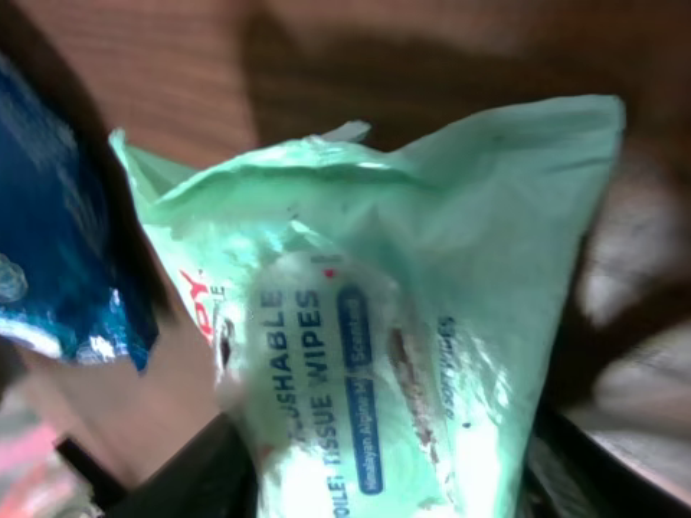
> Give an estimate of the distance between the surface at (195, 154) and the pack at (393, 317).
0.075 metres
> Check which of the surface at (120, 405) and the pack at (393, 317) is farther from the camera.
the surface at (120, 405)
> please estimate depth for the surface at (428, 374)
0.067 metres
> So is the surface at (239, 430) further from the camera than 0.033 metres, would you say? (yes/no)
yes
